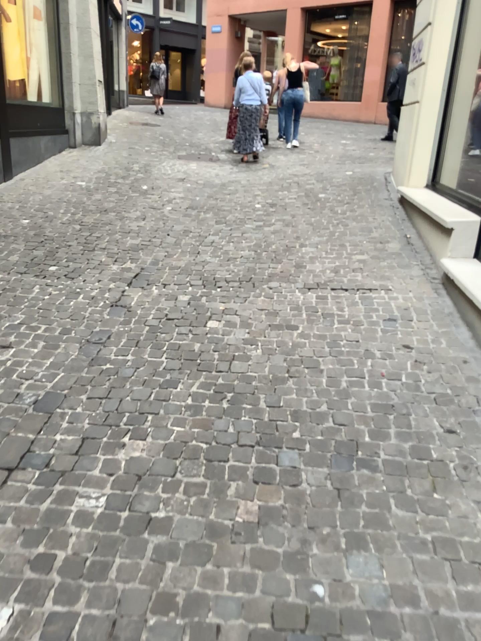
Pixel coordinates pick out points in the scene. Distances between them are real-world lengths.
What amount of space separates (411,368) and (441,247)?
1.70 m

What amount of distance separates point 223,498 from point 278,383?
0.85 meters

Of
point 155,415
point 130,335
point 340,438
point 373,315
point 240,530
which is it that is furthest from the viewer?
point 373,315

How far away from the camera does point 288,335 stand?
3197 millimetres

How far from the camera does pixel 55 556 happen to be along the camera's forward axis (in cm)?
172

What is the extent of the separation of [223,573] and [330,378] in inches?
51.1

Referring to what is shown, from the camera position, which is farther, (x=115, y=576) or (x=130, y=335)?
(x=130, y=335)

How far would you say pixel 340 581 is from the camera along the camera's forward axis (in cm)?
165

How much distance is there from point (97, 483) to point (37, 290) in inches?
82.7

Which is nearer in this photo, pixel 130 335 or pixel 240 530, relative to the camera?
pixel 240 530

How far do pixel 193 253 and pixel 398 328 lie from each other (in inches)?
77.8

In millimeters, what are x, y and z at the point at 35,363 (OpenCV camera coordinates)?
(-1106, 269, 2861)

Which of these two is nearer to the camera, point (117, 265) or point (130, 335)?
point (130, 335)

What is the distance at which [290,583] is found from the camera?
5.39ft

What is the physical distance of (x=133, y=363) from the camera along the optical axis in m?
2.90

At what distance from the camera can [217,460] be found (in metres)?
2.17

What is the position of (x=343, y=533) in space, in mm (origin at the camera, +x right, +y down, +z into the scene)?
(359, 761, 1829)

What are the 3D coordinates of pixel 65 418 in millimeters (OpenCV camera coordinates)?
(-802, 482, 2432)

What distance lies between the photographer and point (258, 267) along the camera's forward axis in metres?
4.23

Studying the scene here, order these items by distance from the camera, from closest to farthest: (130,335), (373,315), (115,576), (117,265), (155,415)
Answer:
(115,576) < (155,415) < (130,335) < (373,315) < (117,265)

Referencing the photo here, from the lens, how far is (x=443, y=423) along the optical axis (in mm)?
2398

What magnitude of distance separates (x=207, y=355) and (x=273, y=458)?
927 mm

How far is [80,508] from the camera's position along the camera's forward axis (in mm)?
1913
